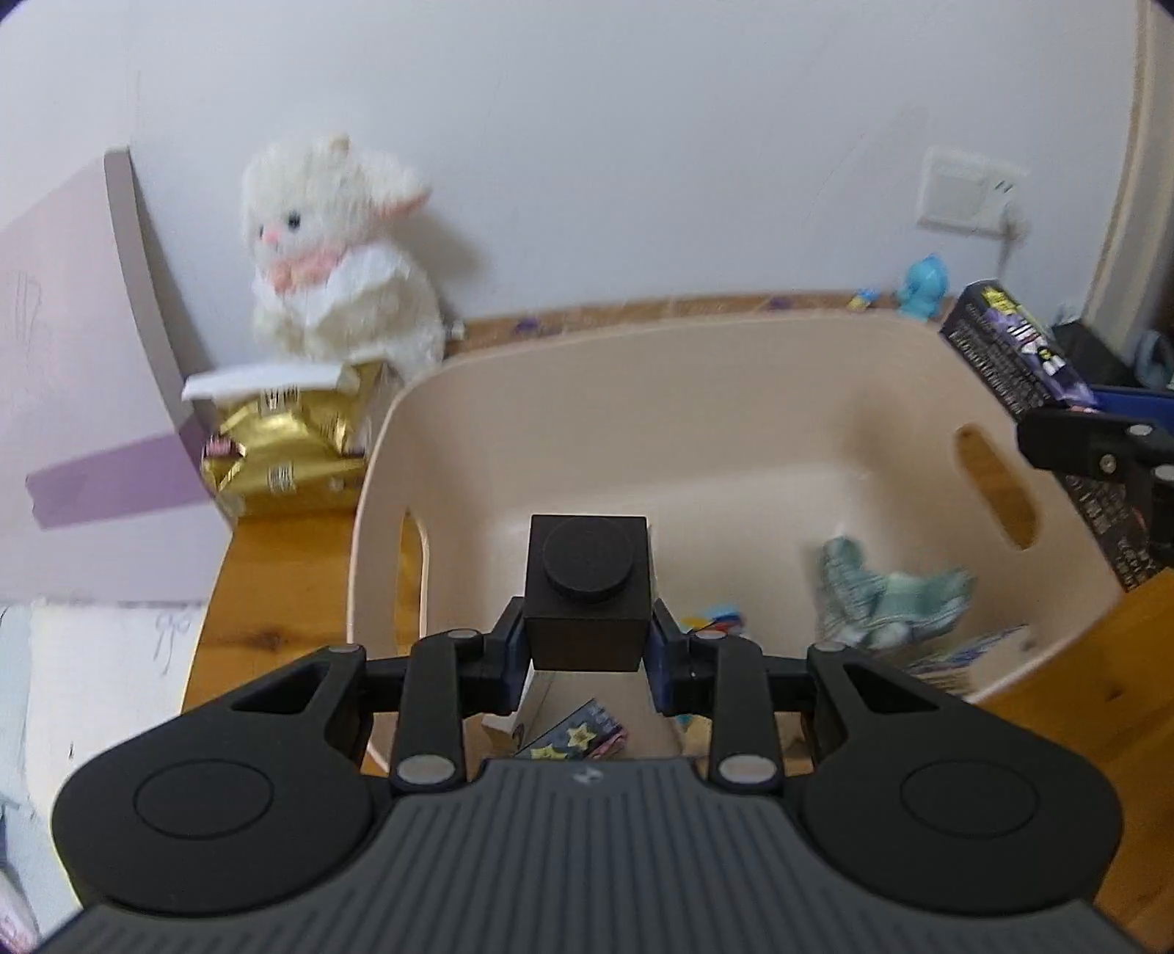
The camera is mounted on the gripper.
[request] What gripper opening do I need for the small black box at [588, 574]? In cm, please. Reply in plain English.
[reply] The estimated width of the small black box at [588, 574] is 3.1 centimetres.
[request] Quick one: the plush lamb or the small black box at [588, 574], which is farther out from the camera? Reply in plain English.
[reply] Depth comparison of the small black box at [588, 574] and the plush lamb: the farther is the plush lamb.
